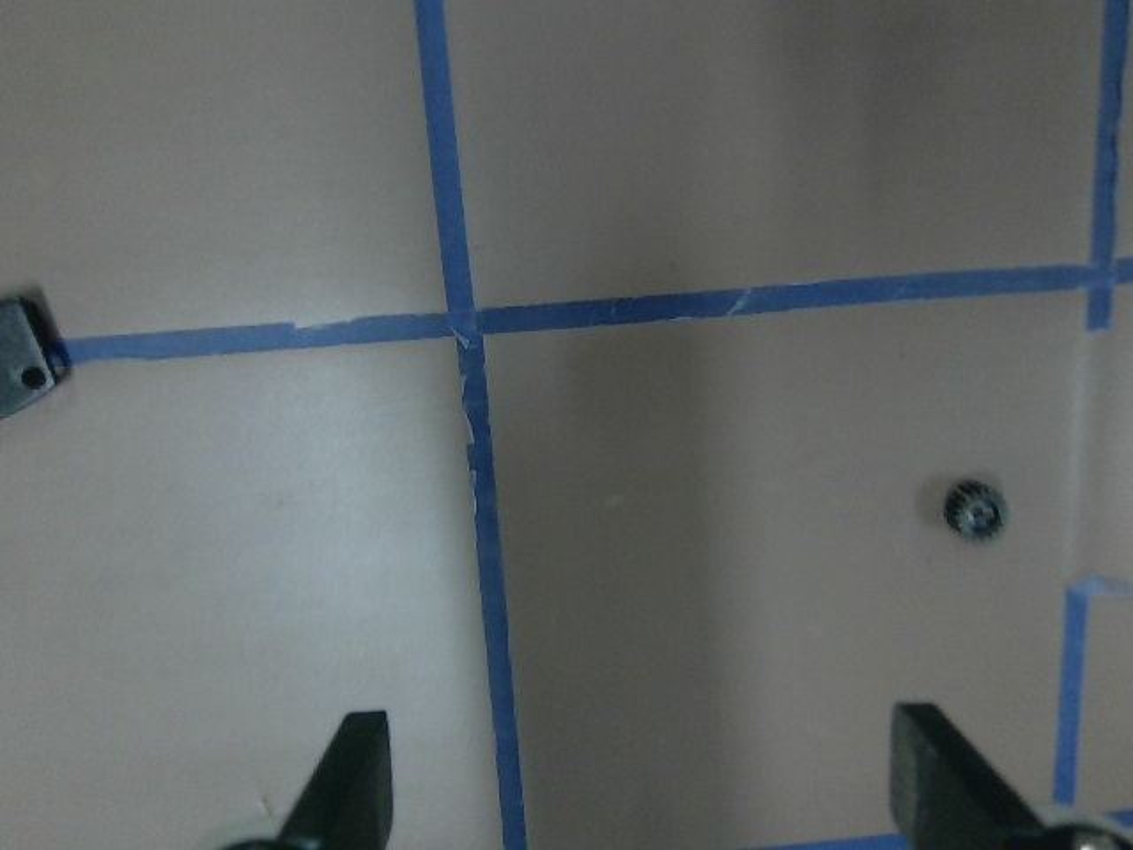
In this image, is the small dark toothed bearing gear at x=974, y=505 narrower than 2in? Yep
